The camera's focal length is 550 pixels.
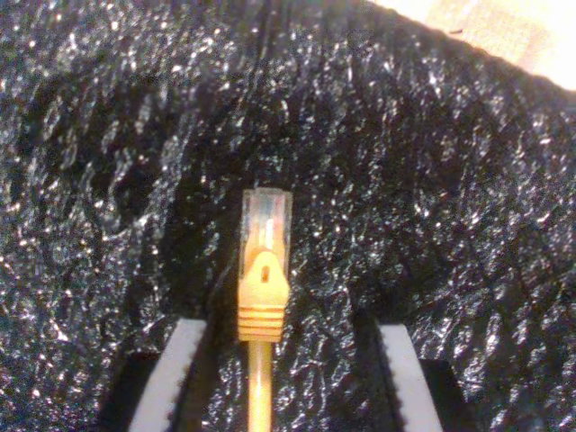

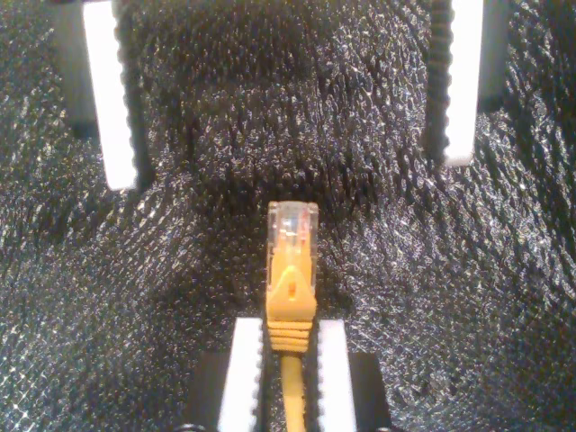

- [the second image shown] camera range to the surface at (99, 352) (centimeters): 37.2
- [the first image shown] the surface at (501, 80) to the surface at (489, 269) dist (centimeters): 5.1
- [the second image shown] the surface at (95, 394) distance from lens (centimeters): 36.8
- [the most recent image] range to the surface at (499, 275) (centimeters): 38.9
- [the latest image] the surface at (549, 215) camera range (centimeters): 39.4
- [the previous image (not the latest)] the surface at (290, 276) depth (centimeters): 14.7
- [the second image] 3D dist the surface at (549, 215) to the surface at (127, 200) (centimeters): 30.0
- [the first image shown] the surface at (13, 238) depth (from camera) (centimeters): 13.5
